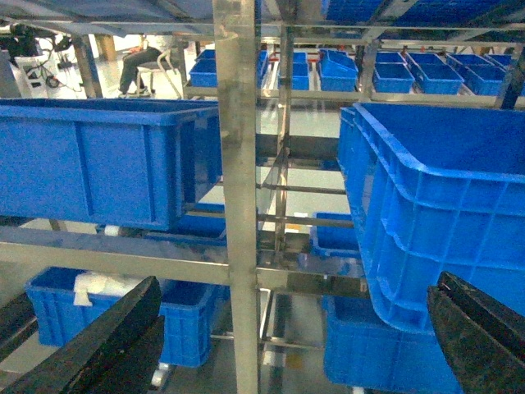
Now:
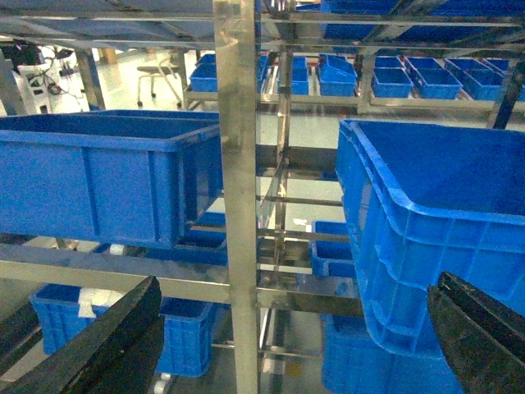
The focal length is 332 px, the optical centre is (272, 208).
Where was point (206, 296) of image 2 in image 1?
[204, 277]
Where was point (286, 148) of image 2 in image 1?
[287, 138]
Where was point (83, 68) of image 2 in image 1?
[80, 54]
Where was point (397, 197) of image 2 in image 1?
[406, 160]
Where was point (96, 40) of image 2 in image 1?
[92, 22]
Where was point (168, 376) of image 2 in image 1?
[166, 366]
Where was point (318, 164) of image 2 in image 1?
[319, 153]
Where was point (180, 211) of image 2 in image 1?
[177, 191]
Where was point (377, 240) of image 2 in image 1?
[384, 213]
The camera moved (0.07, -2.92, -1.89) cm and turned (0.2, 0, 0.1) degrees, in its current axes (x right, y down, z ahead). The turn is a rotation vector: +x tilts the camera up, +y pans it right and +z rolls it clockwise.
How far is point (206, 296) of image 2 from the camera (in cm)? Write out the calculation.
Match in image 1: (204, 277)
Lens distortion: small
Corrected for the turn = (204, 277) rotated by (-0.2, 0, -0.1) degrees = (204, 278)
Parallax in y = 278 − 296 = -18 px
Pixels from centre = 278 − 208 = 70 px
Depth = (focal length × move down − pixels from centre × move ahead) ÷ parallax = (332 × (-2.92) − 70 × (-1.89)) ÷ (-18) = (-969.44 − (-132.3)) ÷ (-18) = -837.14 ÷ (-18) = 46.5 cm
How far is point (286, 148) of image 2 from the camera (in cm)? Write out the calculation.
Match in image 1: (287, 138)
Lens distortion: small
Corrected for the turn = (287, 138) rotated by (-0.2, 0, -0.1) degrees = (287, 139)
Parallax in y = 139 − 148 = -9 px, too small to triangulate
Depth ≈ 111.0 cm
